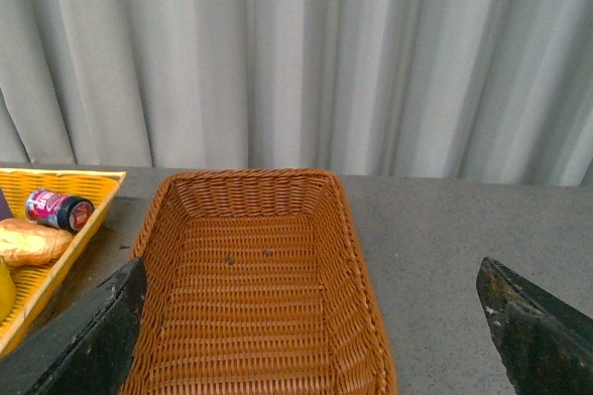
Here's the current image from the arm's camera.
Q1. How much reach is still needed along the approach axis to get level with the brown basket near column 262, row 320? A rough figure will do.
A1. ~203 mm

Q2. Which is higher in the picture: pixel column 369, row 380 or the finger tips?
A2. the finger tips

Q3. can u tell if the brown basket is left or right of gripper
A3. left

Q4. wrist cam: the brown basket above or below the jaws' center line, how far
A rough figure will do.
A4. 259 mm down

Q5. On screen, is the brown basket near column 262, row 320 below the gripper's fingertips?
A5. yes

